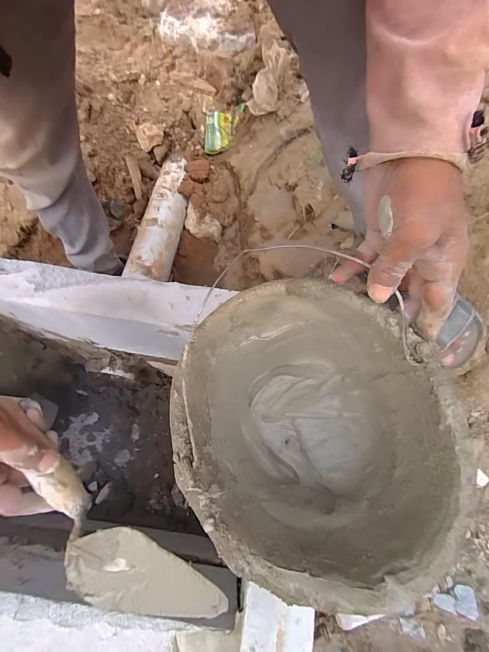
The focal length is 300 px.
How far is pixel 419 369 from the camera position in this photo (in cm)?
23.1

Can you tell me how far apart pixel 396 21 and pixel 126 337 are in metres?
0.501

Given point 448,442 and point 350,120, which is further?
point 350,120

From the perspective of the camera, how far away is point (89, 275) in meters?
0.489

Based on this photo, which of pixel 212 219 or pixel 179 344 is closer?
pixel 179 344

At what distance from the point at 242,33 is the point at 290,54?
1.168ft

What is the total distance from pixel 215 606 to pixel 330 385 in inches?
10.15

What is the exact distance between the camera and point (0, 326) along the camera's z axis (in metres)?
0.568

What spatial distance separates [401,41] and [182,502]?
2.871 feet

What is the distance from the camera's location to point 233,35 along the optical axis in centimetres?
93.9

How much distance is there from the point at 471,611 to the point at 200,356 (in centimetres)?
55.1

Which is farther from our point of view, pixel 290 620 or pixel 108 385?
pixel 108 385

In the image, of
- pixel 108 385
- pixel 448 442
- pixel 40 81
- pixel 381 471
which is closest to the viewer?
pixel 448 442

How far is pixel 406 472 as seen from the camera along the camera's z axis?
0.267 m

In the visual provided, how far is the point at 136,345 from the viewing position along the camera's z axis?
1.861 ft

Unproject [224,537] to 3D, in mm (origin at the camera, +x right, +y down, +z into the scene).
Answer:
(-15, 154, 221)

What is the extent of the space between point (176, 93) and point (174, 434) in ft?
3.521

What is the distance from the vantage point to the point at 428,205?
190 mm

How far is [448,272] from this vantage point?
0.211 m

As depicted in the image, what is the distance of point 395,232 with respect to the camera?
0.658 feet

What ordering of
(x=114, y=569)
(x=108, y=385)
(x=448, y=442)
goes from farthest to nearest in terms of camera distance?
(x=108, y=385) > (x=114, y=569) > (x=448, y=442)

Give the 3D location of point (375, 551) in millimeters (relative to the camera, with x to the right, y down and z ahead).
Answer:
(101, 174, 234)

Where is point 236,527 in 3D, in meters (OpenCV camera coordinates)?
(-0.006, 0.155, 0.234)
